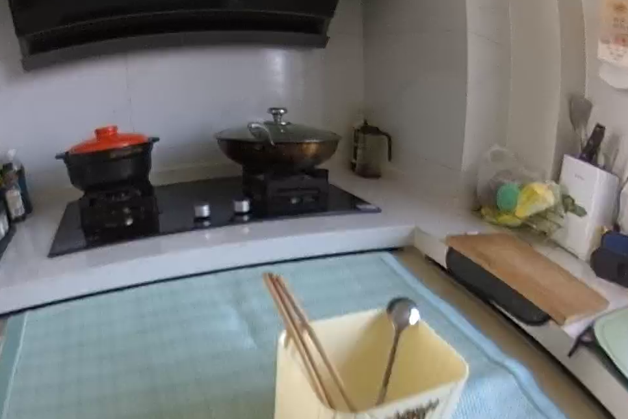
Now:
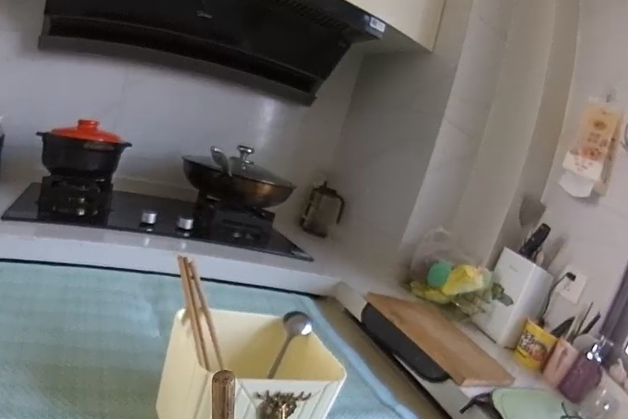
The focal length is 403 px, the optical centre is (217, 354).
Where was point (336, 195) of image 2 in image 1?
[380, 132]
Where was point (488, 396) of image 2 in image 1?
[590, 332]
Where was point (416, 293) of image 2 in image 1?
[489, 220]
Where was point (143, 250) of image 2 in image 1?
[207, 249]
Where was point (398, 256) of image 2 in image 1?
[462, 185]
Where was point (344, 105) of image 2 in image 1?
[358, 37]
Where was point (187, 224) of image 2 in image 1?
[243, 206]
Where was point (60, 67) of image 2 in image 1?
[56, 82]
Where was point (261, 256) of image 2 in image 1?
[328, 221]
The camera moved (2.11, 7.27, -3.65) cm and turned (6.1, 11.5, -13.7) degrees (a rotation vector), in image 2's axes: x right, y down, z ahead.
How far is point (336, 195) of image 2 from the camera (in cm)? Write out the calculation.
Same point in image 1: (380, 132)
Lens distortion: too large to triangulate
Estimated depth ≈ 123.5 cm
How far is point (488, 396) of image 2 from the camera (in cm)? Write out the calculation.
Same point in image 1: (590, 332)
Lens distortion: too large to triangulate
Estimated depth ≈ 56.0 cm
